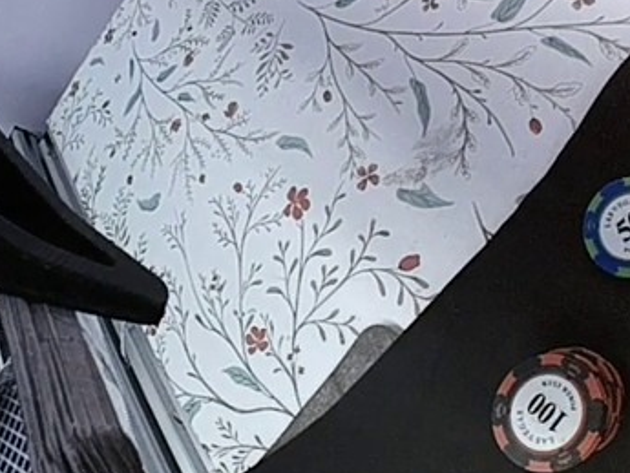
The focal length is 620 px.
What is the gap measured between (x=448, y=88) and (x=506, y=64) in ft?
0.107

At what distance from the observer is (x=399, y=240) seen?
294 millimetres

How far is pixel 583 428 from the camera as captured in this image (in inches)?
7.34

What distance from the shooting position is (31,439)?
84 millimetres

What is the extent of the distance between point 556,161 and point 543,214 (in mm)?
23

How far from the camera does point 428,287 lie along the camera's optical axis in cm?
27.7

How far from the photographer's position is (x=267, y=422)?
1.016 feet

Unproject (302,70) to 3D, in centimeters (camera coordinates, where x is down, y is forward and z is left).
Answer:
(-10.0, 36.9, 0.7)

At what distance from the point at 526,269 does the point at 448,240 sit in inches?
1.66

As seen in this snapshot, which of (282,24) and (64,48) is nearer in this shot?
(282,24)

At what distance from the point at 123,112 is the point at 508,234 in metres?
0.349

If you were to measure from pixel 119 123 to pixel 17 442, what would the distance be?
1.334 ft

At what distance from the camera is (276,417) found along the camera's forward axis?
1.006ft

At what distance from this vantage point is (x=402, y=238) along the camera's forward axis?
0.293 metres

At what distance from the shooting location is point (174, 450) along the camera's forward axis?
1.122 ft

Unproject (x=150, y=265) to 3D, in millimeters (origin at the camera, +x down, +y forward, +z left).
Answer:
(20, 407, 110)

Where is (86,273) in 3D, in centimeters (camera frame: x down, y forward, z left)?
(0.8, 12.5, 4.8)

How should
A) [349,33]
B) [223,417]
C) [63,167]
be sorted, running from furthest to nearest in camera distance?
[63,167] > [349,33] > [223,417]

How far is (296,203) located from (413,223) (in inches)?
2.98

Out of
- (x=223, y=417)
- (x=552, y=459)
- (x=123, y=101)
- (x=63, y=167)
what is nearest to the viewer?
(x=552, y=459)

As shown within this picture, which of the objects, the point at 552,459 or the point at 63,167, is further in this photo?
the point at 63,167

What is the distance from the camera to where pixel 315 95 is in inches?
14.01

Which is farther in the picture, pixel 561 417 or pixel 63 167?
pixel 63 167
